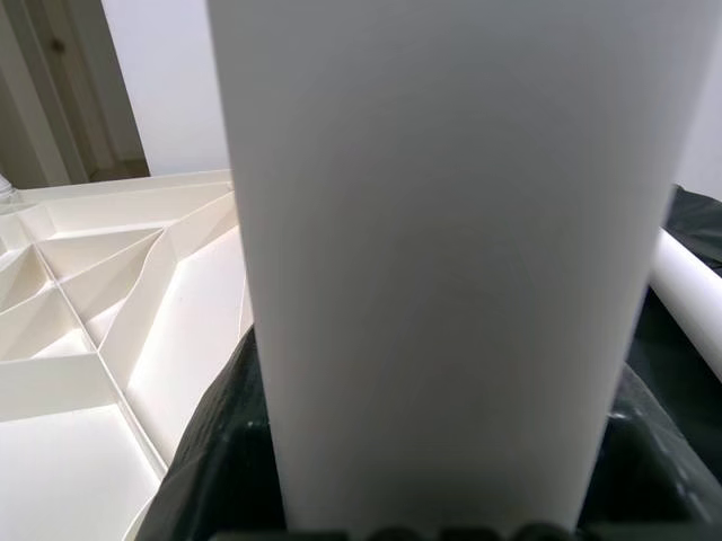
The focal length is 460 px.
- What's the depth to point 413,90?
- Roughly 4.5 cm
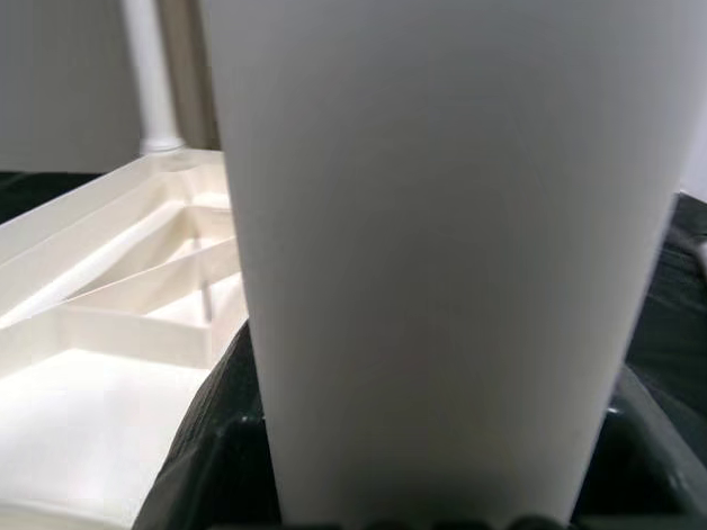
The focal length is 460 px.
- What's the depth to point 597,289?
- Roughly 5.3 cm
